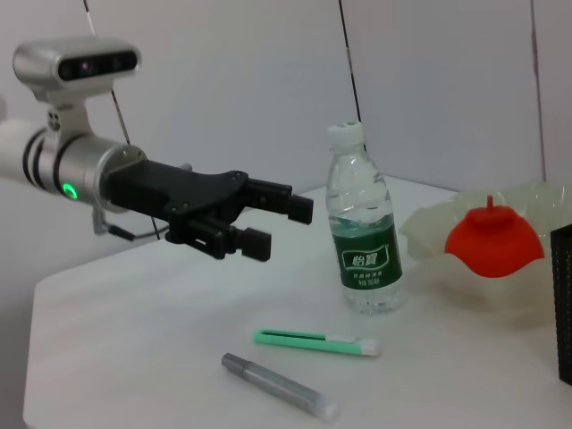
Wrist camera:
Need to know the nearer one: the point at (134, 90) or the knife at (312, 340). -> knife at (312, 340)
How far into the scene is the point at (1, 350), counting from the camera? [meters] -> 0.843
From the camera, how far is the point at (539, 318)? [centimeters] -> 45.2
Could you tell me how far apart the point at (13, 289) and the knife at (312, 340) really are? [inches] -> 22.3
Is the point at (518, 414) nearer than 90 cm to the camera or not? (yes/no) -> Yes.
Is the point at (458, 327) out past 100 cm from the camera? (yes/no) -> No.
